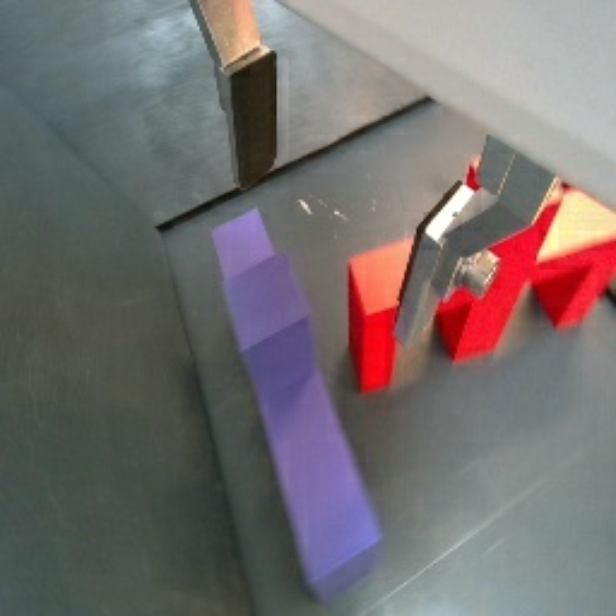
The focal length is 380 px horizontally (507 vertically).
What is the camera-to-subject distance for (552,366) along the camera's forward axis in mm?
240

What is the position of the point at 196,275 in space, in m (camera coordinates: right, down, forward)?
(-0.085, -0.021, 0.305)

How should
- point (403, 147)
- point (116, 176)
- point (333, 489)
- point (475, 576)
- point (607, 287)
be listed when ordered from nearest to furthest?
point (333, 489) < point (475, 576) < point (607, 287) < point (116, 176) < point (403, 147)

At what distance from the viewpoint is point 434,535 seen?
0.205 metres

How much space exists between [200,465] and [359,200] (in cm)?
20.4

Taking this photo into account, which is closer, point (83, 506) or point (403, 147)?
point (83, 506)

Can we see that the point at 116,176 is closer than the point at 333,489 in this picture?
No

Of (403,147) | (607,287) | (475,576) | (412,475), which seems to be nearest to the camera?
(475,576)

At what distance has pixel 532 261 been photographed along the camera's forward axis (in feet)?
0.635

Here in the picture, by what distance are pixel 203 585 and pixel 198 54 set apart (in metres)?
0.299

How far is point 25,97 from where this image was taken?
11.58 inches

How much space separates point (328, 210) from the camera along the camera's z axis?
321 millimetres

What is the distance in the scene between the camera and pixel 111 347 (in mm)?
221

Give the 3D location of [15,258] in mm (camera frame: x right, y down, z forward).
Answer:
(-160, -22, 209)

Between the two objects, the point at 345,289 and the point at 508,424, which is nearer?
the point at 508,424

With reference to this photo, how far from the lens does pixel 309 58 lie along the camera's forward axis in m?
0.337

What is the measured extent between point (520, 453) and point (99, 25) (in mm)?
383

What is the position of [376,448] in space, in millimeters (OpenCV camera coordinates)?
(46, 63, 229)

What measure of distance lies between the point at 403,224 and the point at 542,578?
0.646 ft

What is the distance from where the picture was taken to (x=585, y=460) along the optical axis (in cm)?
21.3

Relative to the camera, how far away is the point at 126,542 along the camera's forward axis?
16.8 cm

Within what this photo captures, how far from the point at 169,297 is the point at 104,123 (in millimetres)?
128

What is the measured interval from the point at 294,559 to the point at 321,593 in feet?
0.135
